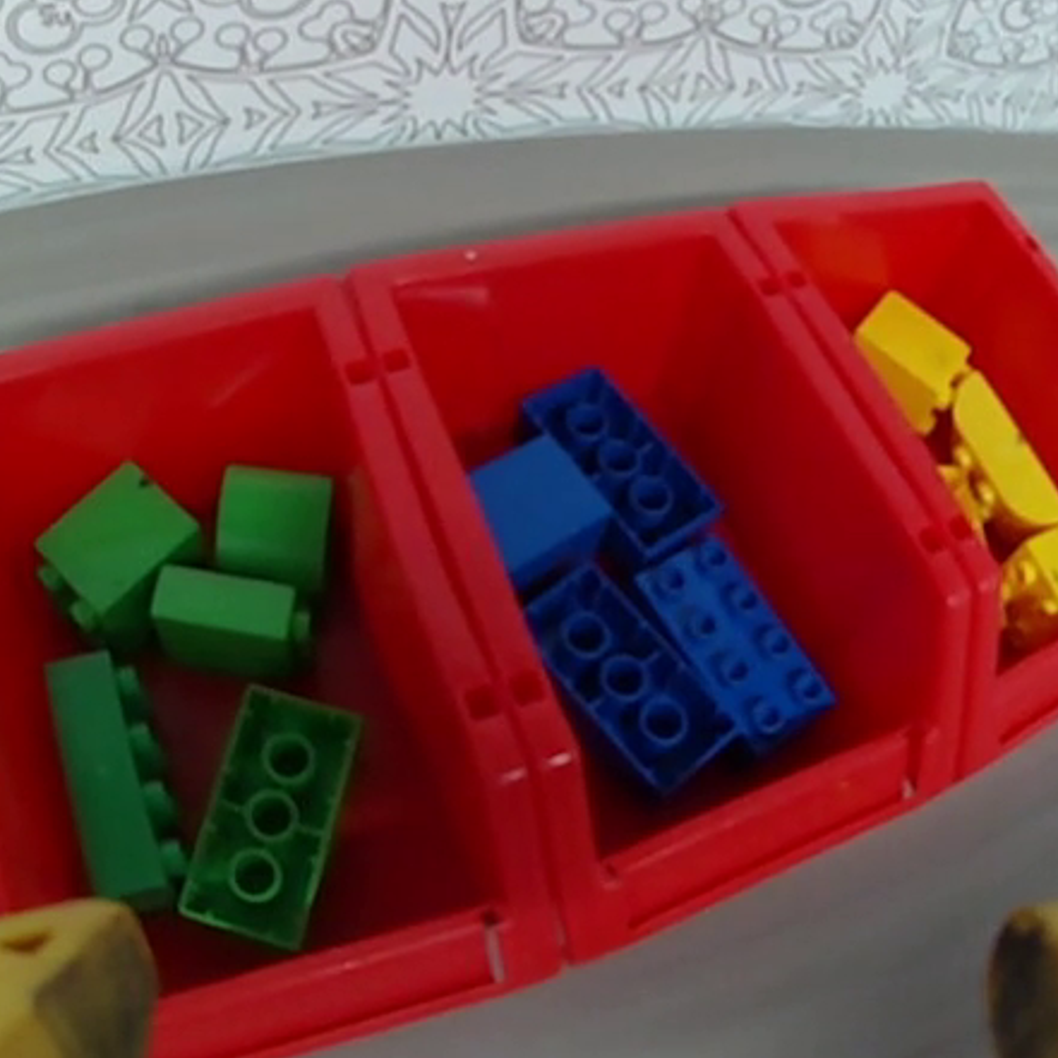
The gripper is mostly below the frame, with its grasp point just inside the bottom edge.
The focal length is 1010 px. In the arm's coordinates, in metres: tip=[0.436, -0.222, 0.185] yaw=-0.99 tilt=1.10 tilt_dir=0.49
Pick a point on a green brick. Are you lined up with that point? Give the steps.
Green brick: at (274, 814)
Spot straight below the gripper: (437, 1056)
Gap right in the picture ≈ -0.045 m
Gap up in the picture ≈ 0.058 m
Picture right, in the arm's axes = (cos(yaw), sin(yaw)) = (cos(-0.99), sin(-0.99)) = (0.549, -0.836)
Picture up, in the arm's axes = (-sin(yaw), cos(yaw)) = (0.836, 0.549)
Move = gap right · picture right + gap up · picture up = -0.045 · (0.549, -0.836) + 0.058 · (0.836, 0.549) = (0.024, 0.069) m
Goal = tip + move = (0.436, -0.222) + (0.024, 0.069) = (0.460, -0.153) m
Length of the move = √(0.024² + 0.069²) = 0.073 m
Lined up (within 0.02 m)? 0.073 ≥ 0.02, so no
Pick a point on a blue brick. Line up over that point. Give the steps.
Blue brick: at (660, 500)
Spot straight below the gripper: (437, 1056)
Gap right in the picture ≈ 0.058 m
Gap up in the picture ≈ 0.162 m
Picture right, in the arm's axes = (cos(yaw), sin(yaw)) = (cos(-0.99), sin(-0.99)) = (0.549, -0.836)
Picture up, in the arm's axes = (-sin(yaw), cos(yaw)) = (0.836, 0.549)
Move = gap right · picture right + gap up · picture up = 0.058 · (0.549, -0.836) + 0.162 · (0.836, 0.549) = (0.167, 0.040) m
Goal = tip + move = (0.436, -0.222) + (0.167, 0.040) = (0.603, -0.182) m
Length of the move = √(0.167² + 0.040²) = 0.172 m
Lined up to begin with (within 0.02 m)? 0.172 ≥ 0.02, so no
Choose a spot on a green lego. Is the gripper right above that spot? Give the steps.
Green lego: at (106, 550)
Spot straight below the gripper: (437, 1056)
Gap right in the picture ≈ -0.099 m
Gap up in the picture ≈ 0.120 m
Picture right, in the arm's axes = (cos(yaw), sin(yaw)) = (cos(-0.99), sin(-0.99)) = (0.549, -0.836)
Picture up, in the arm's axes = (-sin(yaw), cos(yaw)) = (0.836, 0.549)
Move = gap right · picture right + gap up · picture up = -0.099 · (0.549, -0.836) + 0.120 · (0.836, 0.549) = (0.046, 0.149) m
Goal = tip + move = (0.436, -0.222) + (0.046, 0.149) = (0.482, -0.073) m
Length of the move = √(0.046² + 0.149²) = 0.156 m
Lined up (within 0.02 m)? 0.156 ≥ 0.02, so no
